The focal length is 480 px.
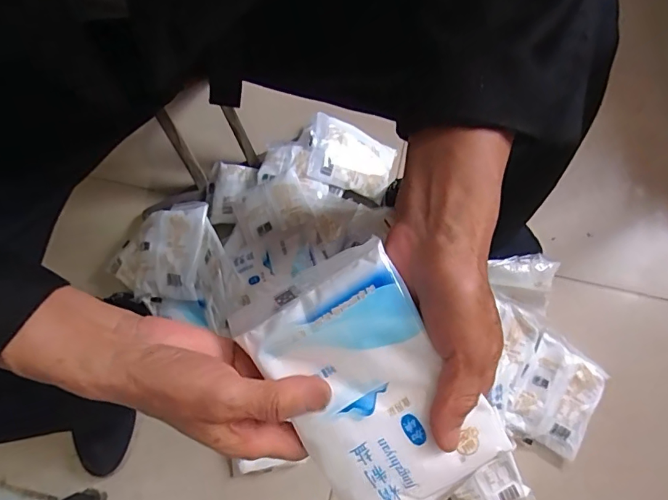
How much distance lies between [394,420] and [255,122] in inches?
24.78

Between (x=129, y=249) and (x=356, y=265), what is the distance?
583mm

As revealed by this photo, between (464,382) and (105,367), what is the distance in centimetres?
20.6

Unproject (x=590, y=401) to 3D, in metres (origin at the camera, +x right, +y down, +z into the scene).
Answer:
(0.381, 0.226, 0.706)

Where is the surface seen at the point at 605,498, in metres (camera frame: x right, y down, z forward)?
(0.413, 0.378, 0.722)

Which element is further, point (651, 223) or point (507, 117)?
point (651, 223)

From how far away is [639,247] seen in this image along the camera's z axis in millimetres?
771

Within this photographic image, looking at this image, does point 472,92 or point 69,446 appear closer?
point 472,92

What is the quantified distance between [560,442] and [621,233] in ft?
1.15

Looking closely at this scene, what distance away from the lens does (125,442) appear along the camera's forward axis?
72.1 cm

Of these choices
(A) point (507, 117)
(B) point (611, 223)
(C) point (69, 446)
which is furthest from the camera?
(B) point (611, 223)

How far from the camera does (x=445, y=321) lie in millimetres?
271

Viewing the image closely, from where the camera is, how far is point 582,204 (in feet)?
2.62

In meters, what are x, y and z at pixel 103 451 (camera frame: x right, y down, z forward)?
(-0.345, 0.302, 0.712)

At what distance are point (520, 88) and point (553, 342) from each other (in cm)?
56.5

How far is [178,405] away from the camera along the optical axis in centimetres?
27.1

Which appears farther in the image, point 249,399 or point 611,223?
point 611,223

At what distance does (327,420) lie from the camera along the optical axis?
0.955 feet

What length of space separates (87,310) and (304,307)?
0.448ft

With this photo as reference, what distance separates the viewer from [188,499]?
2.350 ft

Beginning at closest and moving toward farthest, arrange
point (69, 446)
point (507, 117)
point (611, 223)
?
point (507, 117)
point (69, 446)
point (611, 223)

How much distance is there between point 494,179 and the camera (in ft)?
0.91

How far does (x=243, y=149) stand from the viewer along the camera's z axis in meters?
0.79
